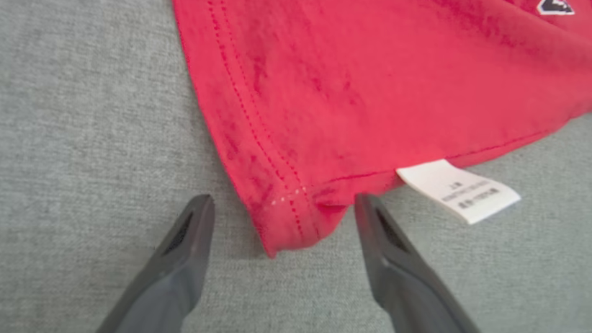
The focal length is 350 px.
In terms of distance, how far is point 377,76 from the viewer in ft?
0.494

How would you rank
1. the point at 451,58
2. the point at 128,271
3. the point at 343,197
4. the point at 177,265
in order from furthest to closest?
the point at 451,58 > the point at 343,197 > the point at 128,271 > the point at 177,265

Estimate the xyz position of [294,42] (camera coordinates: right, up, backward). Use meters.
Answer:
(-0.001, 0.047, -0.135)

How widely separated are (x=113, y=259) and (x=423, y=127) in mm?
131

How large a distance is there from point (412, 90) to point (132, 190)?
0.121 m

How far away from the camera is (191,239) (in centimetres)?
8.6

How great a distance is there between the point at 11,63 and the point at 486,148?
0.189m

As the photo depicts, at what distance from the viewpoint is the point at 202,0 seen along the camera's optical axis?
0.124 meters

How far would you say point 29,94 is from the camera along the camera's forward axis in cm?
9.9

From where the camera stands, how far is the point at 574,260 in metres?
0.190

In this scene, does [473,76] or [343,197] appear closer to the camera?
[343,197]

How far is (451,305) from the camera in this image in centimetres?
6.8

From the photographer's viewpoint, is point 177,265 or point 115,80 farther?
point 115,80

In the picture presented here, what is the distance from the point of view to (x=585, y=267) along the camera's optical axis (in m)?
0.194

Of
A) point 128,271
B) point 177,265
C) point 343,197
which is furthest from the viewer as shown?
point 343,197

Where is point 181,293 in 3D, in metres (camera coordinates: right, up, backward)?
(-0.026, -0.028, -0.077)

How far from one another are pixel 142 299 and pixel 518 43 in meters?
0.207

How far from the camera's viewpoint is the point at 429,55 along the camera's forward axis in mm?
165

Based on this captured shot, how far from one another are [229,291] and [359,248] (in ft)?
0.175

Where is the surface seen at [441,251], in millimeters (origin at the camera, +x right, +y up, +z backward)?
(63, -37, -151)

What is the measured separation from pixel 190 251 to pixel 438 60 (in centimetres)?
14.3

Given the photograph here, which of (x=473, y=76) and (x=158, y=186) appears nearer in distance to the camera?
(x=158, y=186)

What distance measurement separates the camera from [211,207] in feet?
0.332
